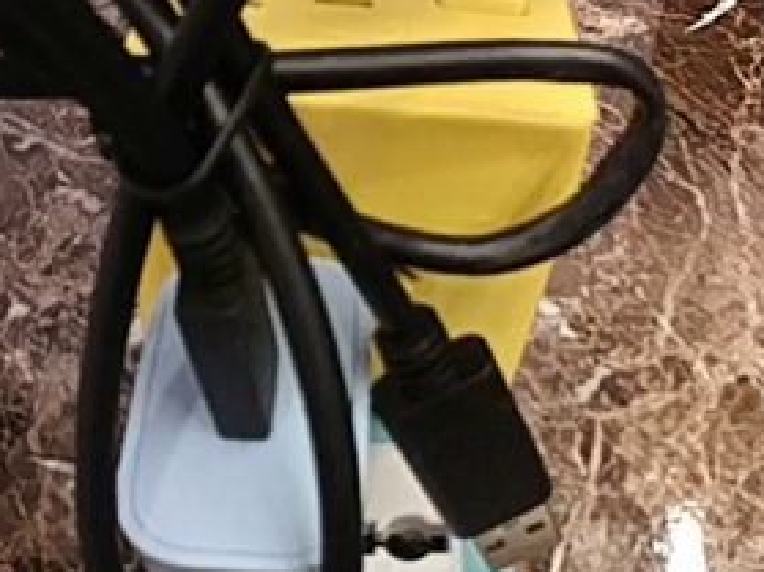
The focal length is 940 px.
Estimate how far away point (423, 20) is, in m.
0.12
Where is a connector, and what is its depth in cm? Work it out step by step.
Pixel: (442, 400)
Edge pixels: (412, 468), (520, 415)
Apparent span = sqrt((520 - 412)**2 + (468 - 415)**2) = 120 px
Real span ~ 1.4 cm
Depth = focal length * real span / apparent span = 940 * 1.4 / 120 = 11.0 cm
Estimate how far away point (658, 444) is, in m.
0.18
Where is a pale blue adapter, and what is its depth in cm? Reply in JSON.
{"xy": [217, 515], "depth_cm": 10.2}
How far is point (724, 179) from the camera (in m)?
0.23
